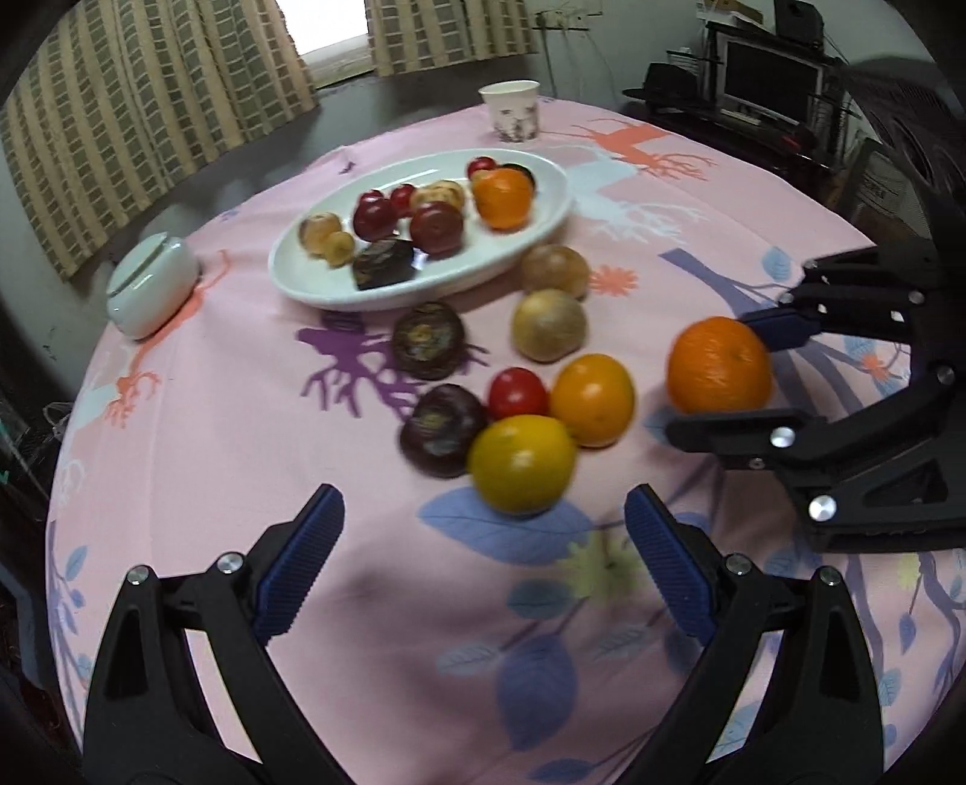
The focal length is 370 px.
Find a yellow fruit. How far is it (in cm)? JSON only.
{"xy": [521, 462], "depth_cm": 12.7}
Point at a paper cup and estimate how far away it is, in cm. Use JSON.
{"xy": [511, 110], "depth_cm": 35.4}
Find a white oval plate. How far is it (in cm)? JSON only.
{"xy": [339, 284], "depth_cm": 25.8}
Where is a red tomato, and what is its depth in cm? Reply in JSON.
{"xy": [518, 393], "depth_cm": 15.8}
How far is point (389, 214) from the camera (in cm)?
27.0
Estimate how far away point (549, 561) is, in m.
0.134
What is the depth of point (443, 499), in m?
0.158
